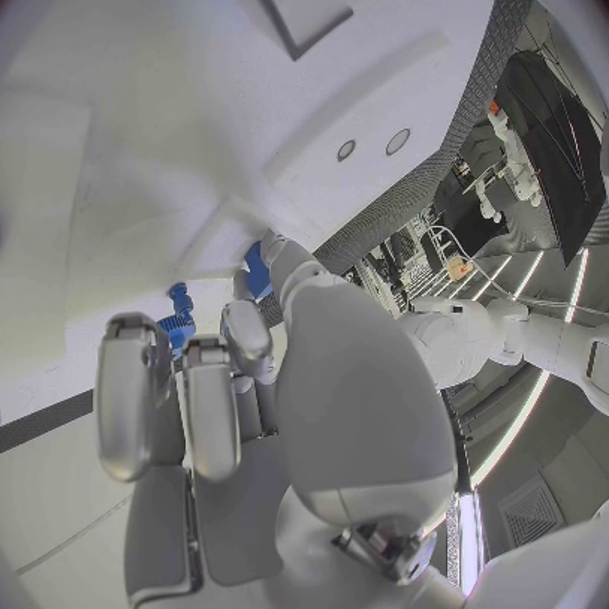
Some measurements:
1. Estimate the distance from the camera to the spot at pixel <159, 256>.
Maybe 0.089 m.
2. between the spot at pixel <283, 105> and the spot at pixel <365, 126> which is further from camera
The spot at pixel <365, 126> is farther.
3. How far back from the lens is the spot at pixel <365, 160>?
About 0.125 m.
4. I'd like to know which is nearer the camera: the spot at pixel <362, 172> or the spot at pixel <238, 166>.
The closer one is the spot at pixel <238, 166>.
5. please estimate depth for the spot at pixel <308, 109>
Roughly 0.072 m from the viewpoint.
